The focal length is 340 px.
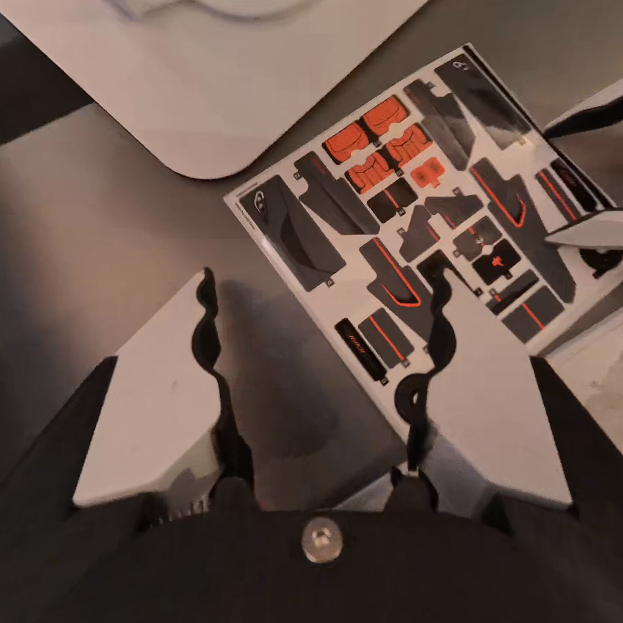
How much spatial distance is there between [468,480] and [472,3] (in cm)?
24.6

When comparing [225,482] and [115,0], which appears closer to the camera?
[225,482]

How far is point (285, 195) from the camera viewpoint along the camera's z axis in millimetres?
166

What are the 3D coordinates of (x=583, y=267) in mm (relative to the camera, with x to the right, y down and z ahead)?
(138, -23, 167)

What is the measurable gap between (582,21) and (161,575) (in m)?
0.300

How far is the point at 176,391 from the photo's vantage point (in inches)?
3.11

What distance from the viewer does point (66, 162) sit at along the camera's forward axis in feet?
0.541

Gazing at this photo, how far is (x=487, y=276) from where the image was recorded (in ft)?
0.538

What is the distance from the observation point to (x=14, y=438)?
5.88 inches

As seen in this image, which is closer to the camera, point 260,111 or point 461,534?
point 461,534

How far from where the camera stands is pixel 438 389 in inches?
3.03

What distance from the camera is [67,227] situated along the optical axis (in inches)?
6.35

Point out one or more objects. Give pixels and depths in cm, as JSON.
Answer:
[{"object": "sticker sheet", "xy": [422, 225], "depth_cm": 16.7}]

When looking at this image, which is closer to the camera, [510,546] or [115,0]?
[510,546]

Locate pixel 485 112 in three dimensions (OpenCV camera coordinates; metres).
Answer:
(0.094, -0.106, 0.176)

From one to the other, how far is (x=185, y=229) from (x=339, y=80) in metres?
0.111

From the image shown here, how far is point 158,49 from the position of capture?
0.172 metres

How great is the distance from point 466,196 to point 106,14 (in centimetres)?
20.4
